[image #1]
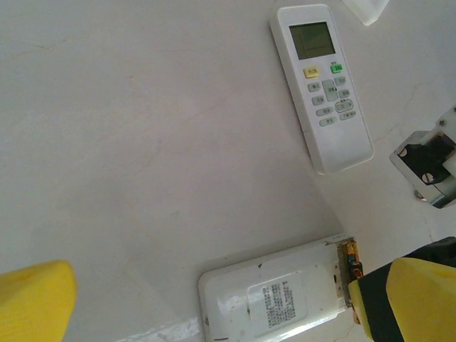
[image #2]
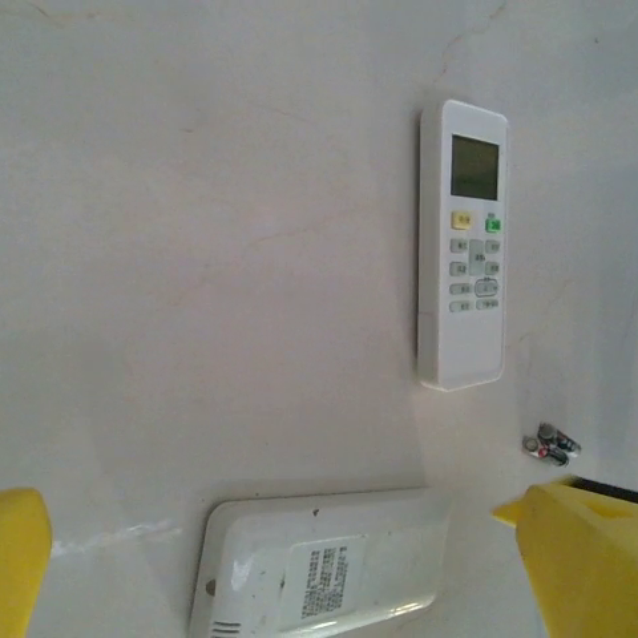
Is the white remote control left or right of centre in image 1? right
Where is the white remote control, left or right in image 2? right
